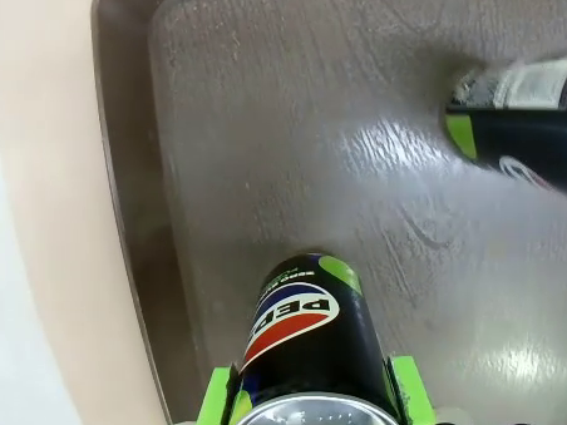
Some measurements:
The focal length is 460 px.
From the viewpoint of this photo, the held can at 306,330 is 6.1 in away.
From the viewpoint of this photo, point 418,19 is 7.7 in away.
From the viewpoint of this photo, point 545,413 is 9.9 in away.
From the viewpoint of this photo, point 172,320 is 9.1 in away.
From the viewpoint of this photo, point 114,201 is 7.8 in away.
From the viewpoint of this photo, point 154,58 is 8.1 in away.
